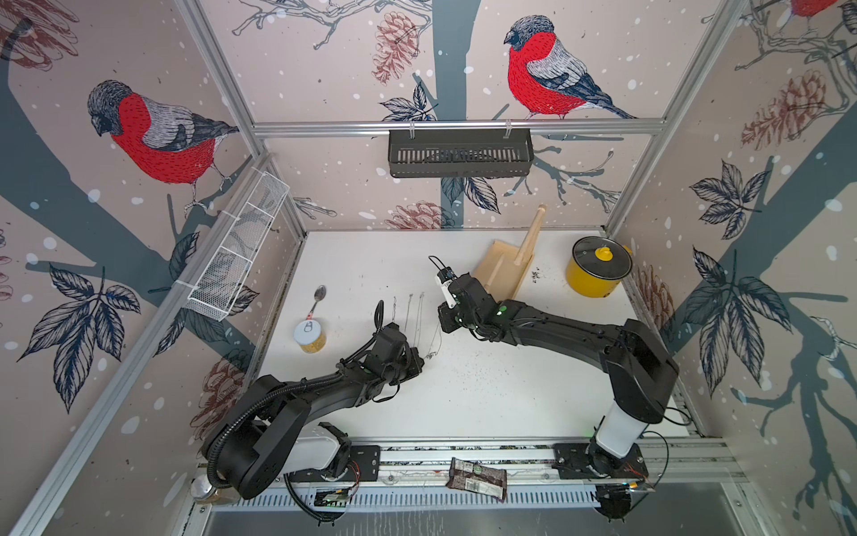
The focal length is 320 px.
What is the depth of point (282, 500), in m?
0.71
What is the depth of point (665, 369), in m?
0.49
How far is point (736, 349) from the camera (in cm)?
72.1
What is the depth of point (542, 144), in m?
1.02
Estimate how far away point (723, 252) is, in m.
0.73
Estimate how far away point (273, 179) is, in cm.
94.0
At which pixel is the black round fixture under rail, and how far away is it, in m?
(617, 504), 0.711 m
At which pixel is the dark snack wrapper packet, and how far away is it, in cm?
(474, 476), 71.5 cm
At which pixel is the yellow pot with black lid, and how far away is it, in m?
(597, 265), 0.971 m
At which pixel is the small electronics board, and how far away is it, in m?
(338, 498), 0.712 m
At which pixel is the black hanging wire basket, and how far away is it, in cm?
(441, 152), 106.9 cm
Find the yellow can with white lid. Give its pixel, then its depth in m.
(308, 334), 0.907 m
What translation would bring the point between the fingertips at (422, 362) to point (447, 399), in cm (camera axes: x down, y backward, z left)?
8.0, 5.2, -6.8
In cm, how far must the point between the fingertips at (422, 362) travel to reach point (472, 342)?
15.6
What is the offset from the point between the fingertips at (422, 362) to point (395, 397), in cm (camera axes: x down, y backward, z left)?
3.5, 14.3, 5.4
